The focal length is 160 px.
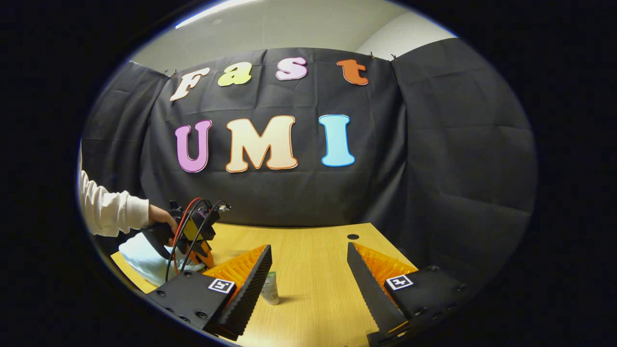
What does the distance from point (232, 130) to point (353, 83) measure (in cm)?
75.0

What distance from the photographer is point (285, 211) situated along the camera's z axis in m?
0.752

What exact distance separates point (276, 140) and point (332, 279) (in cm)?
69.4

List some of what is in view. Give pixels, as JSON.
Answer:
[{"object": "pale ceiling", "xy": [299, 24]}]

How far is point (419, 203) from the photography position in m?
0.670

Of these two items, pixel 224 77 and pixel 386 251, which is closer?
pixel 386 251

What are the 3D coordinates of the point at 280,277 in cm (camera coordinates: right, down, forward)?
(-9.3, 35.7, 39.3)

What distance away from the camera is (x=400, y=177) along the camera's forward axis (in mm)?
773

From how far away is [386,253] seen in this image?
0.483 m

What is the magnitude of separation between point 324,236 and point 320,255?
16.1 cm

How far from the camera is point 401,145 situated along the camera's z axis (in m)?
0.747

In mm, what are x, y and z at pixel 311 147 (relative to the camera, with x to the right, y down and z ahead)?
(11, -171, 735)

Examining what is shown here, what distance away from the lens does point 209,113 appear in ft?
2.196

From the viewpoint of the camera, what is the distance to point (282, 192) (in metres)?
0.738

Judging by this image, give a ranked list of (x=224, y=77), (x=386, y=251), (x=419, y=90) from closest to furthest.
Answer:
(x=386, y=251)
(x=419, y=90)
(x=224, y=77)

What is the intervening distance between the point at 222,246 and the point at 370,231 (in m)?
0.709

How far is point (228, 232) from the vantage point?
66.5cm
